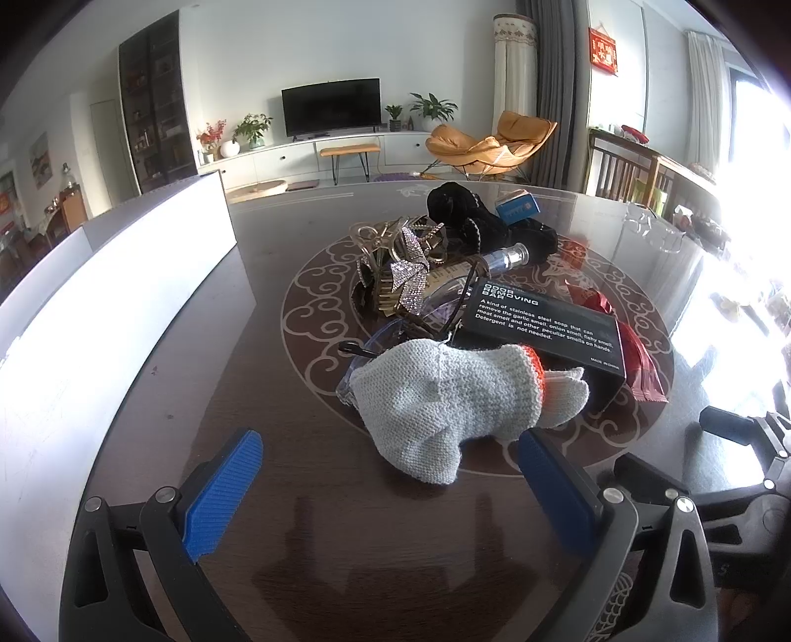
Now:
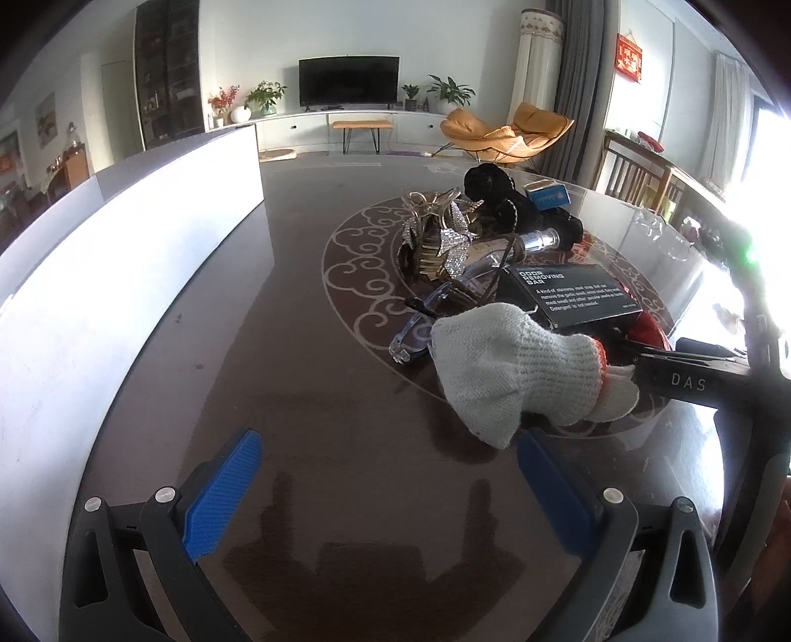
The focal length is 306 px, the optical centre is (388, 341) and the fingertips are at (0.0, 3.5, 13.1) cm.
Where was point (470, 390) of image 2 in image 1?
[397, 440]
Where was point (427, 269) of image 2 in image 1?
[385, 305]
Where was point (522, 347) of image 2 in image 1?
[442, 381]
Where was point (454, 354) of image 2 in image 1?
[373, 407]
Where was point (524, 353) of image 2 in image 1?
[445, 387]
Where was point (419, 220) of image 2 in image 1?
[371, 256]
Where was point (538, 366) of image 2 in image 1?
[465, 396]
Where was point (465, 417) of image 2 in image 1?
[400, 466]
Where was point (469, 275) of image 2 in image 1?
[428, 306]
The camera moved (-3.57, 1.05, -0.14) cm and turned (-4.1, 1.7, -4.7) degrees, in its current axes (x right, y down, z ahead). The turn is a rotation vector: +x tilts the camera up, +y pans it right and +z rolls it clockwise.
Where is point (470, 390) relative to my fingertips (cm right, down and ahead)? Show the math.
Match in image 1: (397, 440)
Lens distortion: small
With the camera's turn undone = (397, 440) rotated by (4.1, -1.7, 4.7) degrees = (381, 416)
Shift in x = 381 - 470 = -89 px
Pixels from centre = 381 - 388 = -7 px
Depth = (focal length * move right - pixels from centre * move ahead) / shift = (306 * (-3.57) - (-7) * (-0.14)) / (-89) = (-1092.42 - 0.98) / (-89) = -1093.4 / (-89) = 12.3 cm
Right of the camera = (x - centre x) * depth / focal length = (470 - 388) * 12.3 / 306 = 3.3 cm
Down from the camera = (y - centre y) * depth / focal length = (390 - 341) * 12.3 / 306 = 2.0 cm
Offset = (right, down, depth) - fingertips = (3.3, 2.0, 12.3) - (0.0, 3.5, 13.1) = (3.3, -1.5, -0.8) cm
If I closed now, would that point be between the fingertips? maybe
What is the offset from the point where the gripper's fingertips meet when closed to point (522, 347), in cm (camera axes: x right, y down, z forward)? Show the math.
Match in image 1: (442, 381)
Lens distortion: too large to triangulate
Depth ~ 11.6 cm
Right of the camera ~ 5.5 cm
Down from the camera ~ 0.2 cm
Offset = (right, down, depth) - fingertips = (5.5, 0.2, 11.6) - (0.0, 3.5, 13.1) = (5.5, -3.3, -1.5) cm
If I closed now, would that point be between the fingertips? no
